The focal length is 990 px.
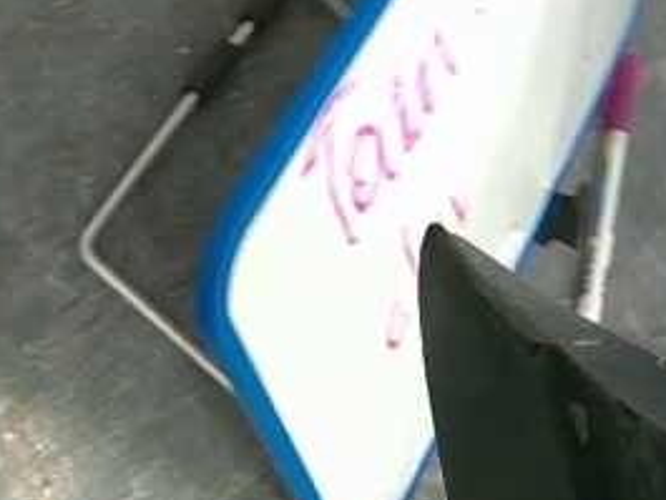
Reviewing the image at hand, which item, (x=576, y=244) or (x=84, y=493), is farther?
(x=576, y=244)

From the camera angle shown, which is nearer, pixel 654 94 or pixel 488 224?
pixel 488 224

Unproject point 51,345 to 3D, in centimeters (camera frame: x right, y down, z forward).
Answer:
(-9.3, 3.2, 32.1)

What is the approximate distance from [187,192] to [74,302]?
2.33 inches

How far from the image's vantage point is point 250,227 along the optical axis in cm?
19.9

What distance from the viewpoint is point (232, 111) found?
0.370 meters

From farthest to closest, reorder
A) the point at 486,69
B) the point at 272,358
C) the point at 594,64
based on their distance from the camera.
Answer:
the point at 594,64 → the point at 486,69 → the point at 272,358

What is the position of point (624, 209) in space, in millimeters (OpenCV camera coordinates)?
(139, -21, 502)

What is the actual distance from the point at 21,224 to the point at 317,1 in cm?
15.8

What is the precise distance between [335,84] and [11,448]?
0.173 metres

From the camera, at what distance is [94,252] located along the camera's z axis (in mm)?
330

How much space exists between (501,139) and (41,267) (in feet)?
0.524

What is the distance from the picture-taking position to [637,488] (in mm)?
84

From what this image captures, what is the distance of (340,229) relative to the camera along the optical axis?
0.242m

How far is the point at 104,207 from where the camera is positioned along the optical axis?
0.335 m

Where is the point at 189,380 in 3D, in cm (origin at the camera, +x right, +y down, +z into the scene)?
(-5.1, 4.6, 35.1)

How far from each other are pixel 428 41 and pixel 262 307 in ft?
0.276

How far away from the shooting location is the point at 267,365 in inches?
9.03

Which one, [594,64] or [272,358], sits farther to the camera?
[594,64]

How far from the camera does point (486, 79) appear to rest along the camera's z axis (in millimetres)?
305

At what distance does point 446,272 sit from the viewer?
14.0 centimetres

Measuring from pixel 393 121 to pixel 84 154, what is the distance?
13.1 centimetres

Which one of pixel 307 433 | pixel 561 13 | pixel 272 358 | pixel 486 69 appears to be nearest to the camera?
pixel 272 358
